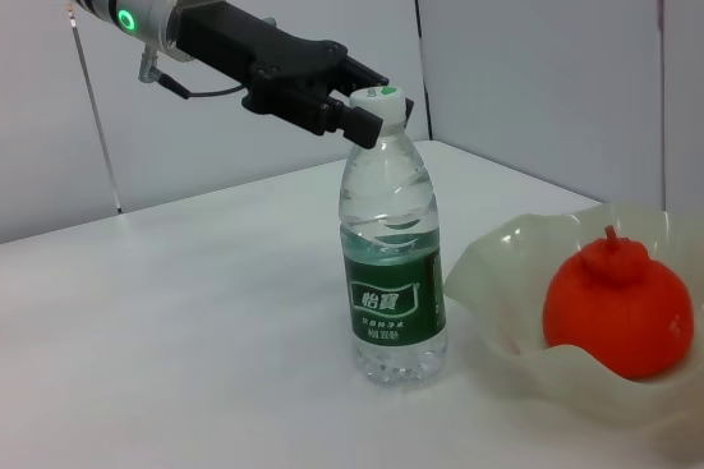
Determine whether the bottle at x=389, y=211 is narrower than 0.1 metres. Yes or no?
Yes
